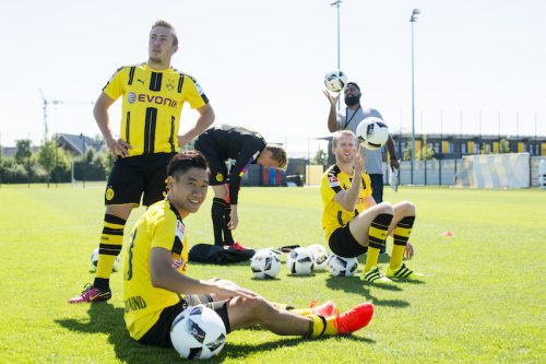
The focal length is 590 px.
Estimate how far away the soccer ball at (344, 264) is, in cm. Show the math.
Opposite edges: (327, 265), (358, 265)
Real size: about 36.1 cm
Size in the image = 358 - 327 = 31 px
Depth = focal length * real size / size in the image = 590 * 36.1 / 31 = 687.1 cm
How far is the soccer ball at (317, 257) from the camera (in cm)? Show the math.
Opposite edges: (315, 243), (323, 271)
Real size: about 36.2 cm
Size in the image = sqrt((323 - 315)^2 + (271 - 243)^2) = 29 px
Depth = focal length * real size / size in the image = 590 * 36.2 / 29 = 736.5 cm
